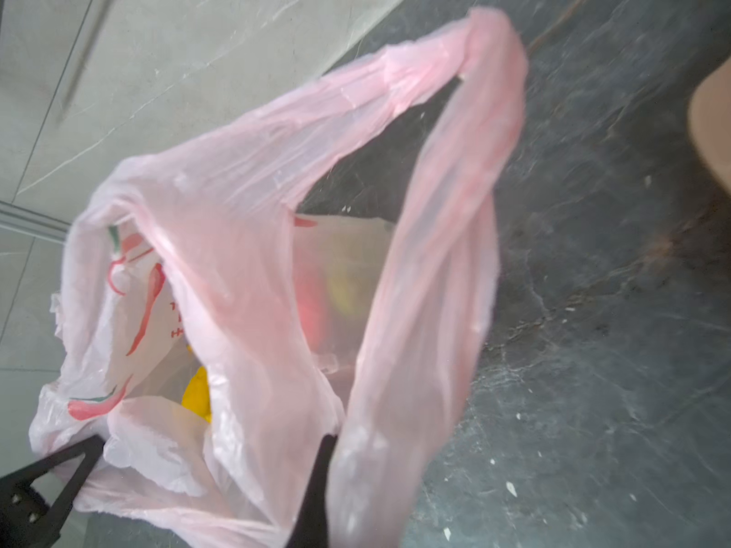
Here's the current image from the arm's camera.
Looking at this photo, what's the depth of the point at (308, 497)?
It's about 67 mm away.

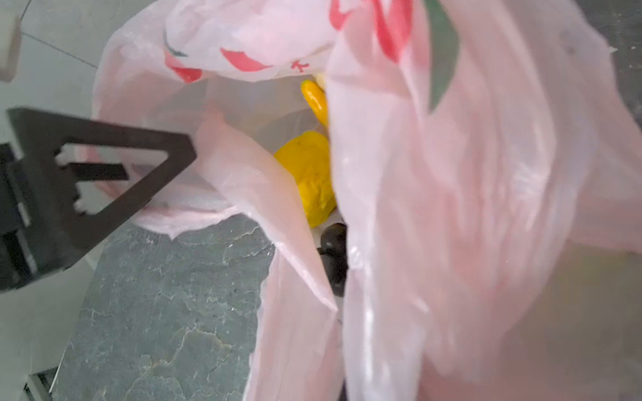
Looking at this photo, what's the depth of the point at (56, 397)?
It's about 592 mm away.

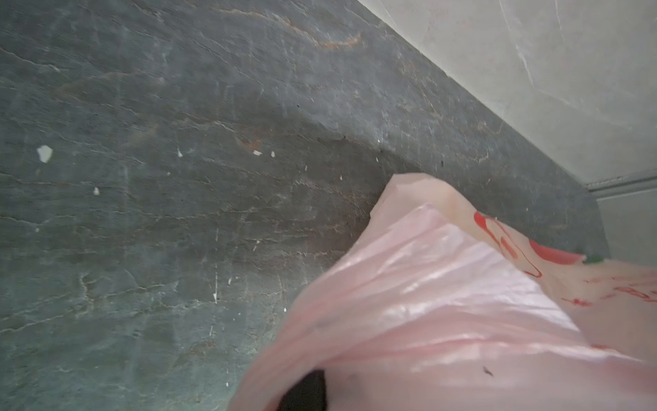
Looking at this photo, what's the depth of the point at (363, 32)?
It's about 314 mm away.

